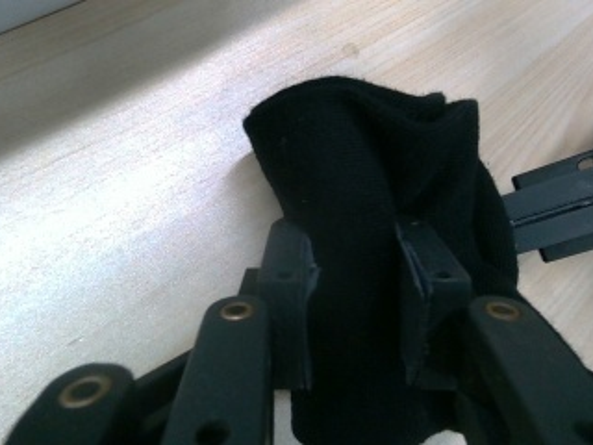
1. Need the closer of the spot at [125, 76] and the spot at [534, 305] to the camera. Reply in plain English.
That's the spot at [125, 76].
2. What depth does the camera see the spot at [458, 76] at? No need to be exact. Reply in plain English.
Maybe 152 mm.
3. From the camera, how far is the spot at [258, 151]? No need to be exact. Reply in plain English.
I'd estimate 96 mm.
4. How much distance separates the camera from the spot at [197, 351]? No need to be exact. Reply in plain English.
61 mm.
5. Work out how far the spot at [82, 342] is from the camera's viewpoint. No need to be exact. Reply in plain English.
101 mm, roughly.
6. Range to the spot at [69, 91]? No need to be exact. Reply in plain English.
Looks like 110 mm.
